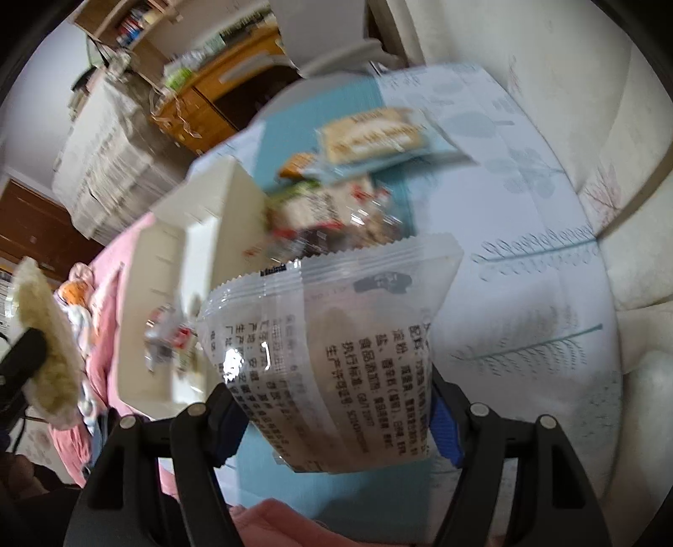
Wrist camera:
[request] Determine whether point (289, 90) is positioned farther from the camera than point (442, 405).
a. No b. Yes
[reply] b
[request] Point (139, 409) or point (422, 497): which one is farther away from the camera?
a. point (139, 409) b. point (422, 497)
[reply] a
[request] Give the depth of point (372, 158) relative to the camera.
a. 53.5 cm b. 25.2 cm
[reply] b
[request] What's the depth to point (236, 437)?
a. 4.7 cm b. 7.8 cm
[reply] b
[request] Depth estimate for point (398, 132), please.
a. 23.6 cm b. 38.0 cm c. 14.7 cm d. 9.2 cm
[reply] a
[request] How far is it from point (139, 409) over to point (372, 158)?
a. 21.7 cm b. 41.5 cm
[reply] b
